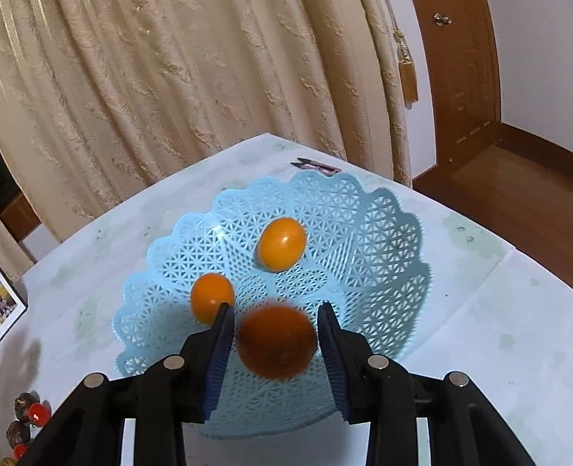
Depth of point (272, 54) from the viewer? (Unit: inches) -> ~25.1in
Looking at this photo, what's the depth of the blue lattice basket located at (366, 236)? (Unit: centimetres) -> ~19.8cm
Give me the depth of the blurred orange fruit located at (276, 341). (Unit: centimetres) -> ~10.9cm
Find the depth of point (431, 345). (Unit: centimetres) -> ~14.2cm
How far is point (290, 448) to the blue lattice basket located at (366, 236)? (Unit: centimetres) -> ~15.3cm
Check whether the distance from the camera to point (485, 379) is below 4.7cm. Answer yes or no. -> no
